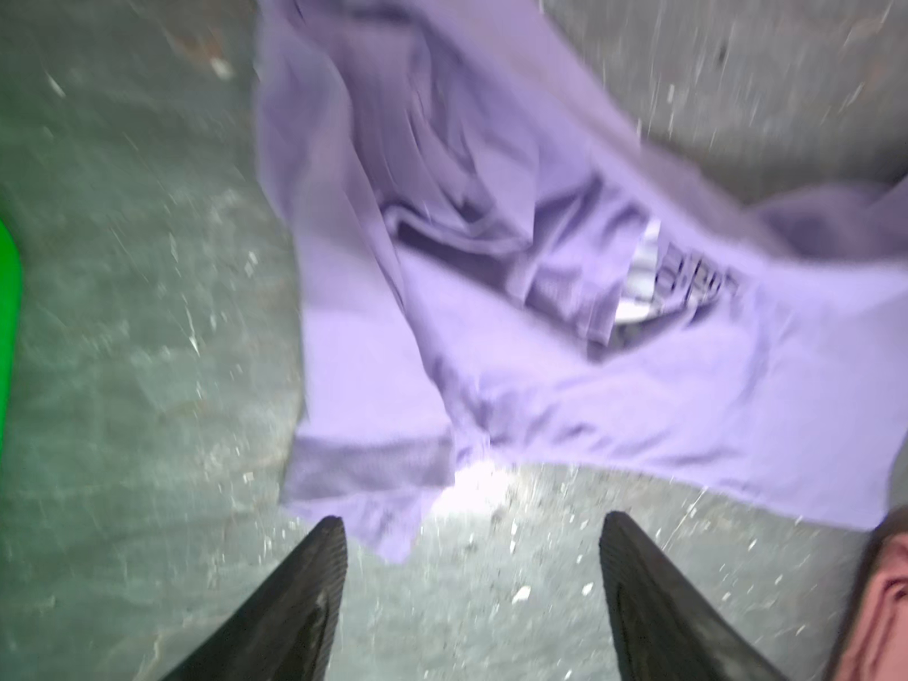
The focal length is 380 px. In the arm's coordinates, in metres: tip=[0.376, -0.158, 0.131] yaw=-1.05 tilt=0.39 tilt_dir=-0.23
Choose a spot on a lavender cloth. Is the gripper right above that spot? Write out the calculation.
Lavender cloth: pixel (465, 185)
Where the gripper would land: (412, 387)
Gap right in the picture ≈ 0.029 m
Gap up in the picture ≈ 0.097 m
Picture right, in the arm's axes = (cos(yaw), sin(yaw)) = (cos(-1.05), sin(-1.05)) = (0.498, -0.867)
Picture up, in the arm's axes = (-sin(yaw), cos(yaw)) = (0.867, 0.498)
Move = gap right · picture right + gap up · picture up = 0.029 · (0.498, -0.867) + 0.097 · (0.867, 0.498) = (0.099, 0.023) m
Target = tip + move = (0.376, -0.158) + (0.099, 0.023) = (0.475, -0.135) m
Length of the move = √(0.099² + 0.023²) = 0.102 m
Lined up (within 0.02 m)? 0.102 ≥ 0.02, so no
